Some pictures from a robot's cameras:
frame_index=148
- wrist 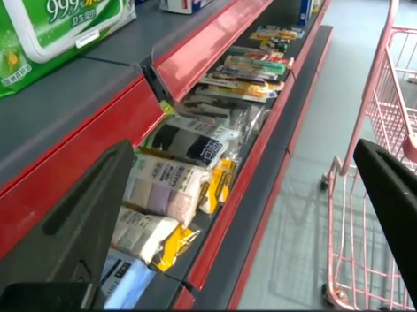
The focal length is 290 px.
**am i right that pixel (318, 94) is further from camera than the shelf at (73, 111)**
Yes.

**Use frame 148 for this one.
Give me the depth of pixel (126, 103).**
Estimated at 22.5 centimetres.

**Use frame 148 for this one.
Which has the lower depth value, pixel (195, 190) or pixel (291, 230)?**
That's pixel (195, 190).

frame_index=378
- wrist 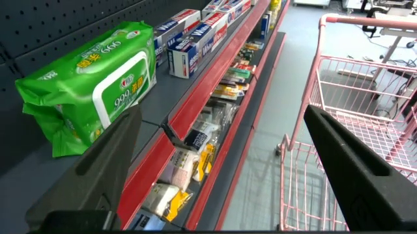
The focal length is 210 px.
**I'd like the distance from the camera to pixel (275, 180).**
Maybe 128.1 centimetres.

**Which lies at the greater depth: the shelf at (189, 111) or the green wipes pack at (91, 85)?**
I'd go with the shelf.

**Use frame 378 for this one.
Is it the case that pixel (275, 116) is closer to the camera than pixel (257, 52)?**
No.

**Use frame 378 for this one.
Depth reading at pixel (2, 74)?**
The depth is 37.3 centimetres.

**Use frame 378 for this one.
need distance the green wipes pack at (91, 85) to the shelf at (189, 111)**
I'd say 15.9 centimetres.

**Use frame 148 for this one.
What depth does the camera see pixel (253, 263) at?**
It's 105.2 centimetres away.

